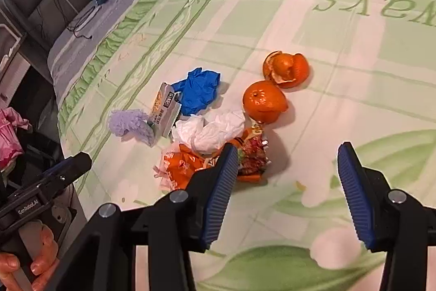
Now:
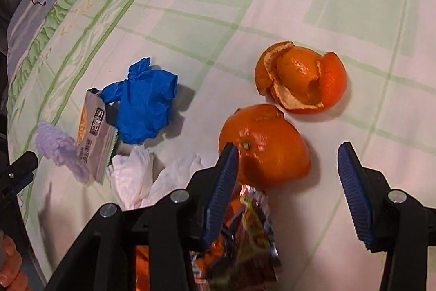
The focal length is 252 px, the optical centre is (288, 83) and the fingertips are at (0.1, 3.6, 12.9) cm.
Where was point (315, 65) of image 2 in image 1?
[290, 59]
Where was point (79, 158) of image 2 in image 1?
[152, 123]
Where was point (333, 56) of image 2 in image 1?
[300, 55]
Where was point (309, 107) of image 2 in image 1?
[288, 81]
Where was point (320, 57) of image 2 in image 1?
[292, 55]
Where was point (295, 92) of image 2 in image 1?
[281, 74]
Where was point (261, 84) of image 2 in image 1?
[265, 73]
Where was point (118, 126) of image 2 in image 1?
[182, 102]
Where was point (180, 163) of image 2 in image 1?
[220, 116]
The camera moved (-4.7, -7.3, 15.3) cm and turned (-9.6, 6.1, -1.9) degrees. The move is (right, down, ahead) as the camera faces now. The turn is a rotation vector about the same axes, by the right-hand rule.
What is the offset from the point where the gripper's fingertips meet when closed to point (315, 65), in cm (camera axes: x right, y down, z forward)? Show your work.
Match in image 1: (290, 59)
Lens distortion: small
Corrected for the turn = (290, 59) rotated by (9.6, -6.1, 1.9) degrees = (264, 15)
Parallax in x = 264 - 315 = -51 px
Pixels from centre = 264 - 288 = -24 px
Depth = (focal length × move right - pixels from centre × move ahead) / parallax = (252 × (-4.7) - (-24) × 15.3) / (-51) = (-1184.4 - (-367.2)) / (-51) = -817.2 / (-51) = 16.0 cm
Right of the camera = (x - centre x) × depth / focal length = (315 - 288) × 16.0 / 252 = 1.7 cm
Down from the camera = (y - centre y) × depth / focal length = (65 - 83) × 16.0 / 252 = -1.1 cm
From the fingertips = (right, down, depth) - fingertips = (1.7, -1.1, 16.0) - (0.1, 3.6, 12.9) = (1.6, -4.7, 3.1) cm
Between the fingers? no
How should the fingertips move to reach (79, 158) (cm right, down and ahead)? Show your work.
Match in image 1: (152, 123)
Lens distortion: too large to triangulate
Depth by eye ≈ 16.3 cm
Right of the camera ≈ -19.3 cm
Down from the camera ≈ 6.9 cm
From the fingertips = (right, down, depth) - fingertips = (-19.3, 6.9, 16.3) - (0.1, 3.6, 12.9) = (-19.4, 3.3, 3.4) cm
Between the fingers? no
